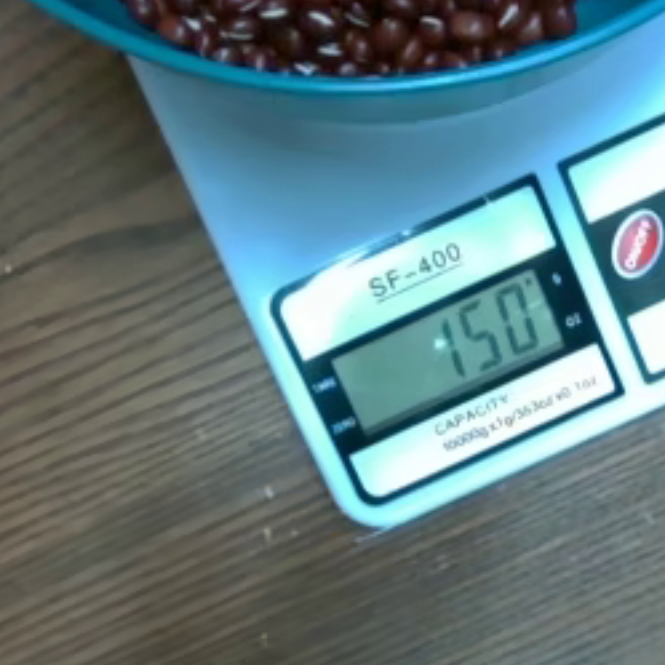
1. Is the width of the display near x=474, y=340 above 1.8 in?
A) Yes
B) No
B
2. What is the longest dimension of the display near x=474, y=340?
A) 1.4 in
B) 3.0 in
C) 2.0 in
C
3. Camera distance of the white scale near x=519, y=265?
A) 8.0 in
B) 14.0 in
A
4. Determine the distance from the white scale near x=519, y=265 to the display near x=474, y=340.
A) 0.8 in
B) 1.2 in
C) 1.9 in
A
